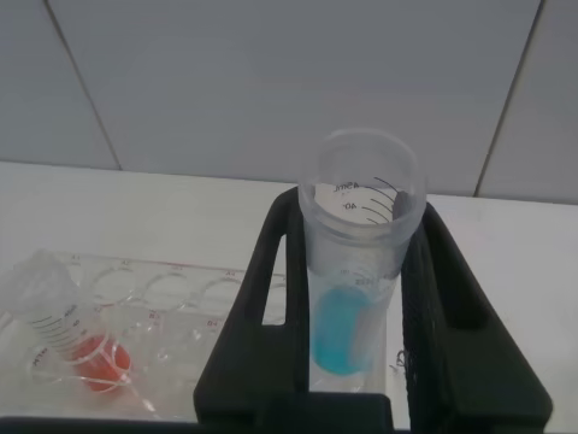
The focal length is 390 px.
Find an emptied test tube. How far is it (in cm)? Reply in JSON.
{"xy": [36, 291], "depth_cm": 18.6}
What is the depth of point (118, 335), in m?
0.23
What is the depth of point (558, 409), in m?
0.26
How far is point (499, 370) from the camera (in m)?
0.07
